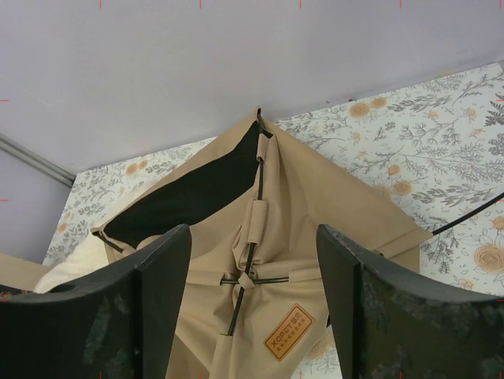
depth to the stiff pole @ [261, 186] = 48.5 cm
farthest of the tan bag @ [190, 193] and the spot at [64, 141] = the spot at [64, 141]
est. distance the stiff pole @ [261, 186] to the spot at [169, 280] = 37.7 cm
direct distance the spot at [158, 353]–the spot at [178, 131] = 73.0 cm
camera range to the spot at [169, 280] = 11.3 cm
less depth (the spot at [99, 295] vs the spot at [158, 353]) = the spot at [99, 295]
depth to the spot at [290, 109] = 69.8 cm
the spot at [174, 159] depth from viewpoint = 80.1 cm
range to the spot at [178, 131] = 78.2 cm
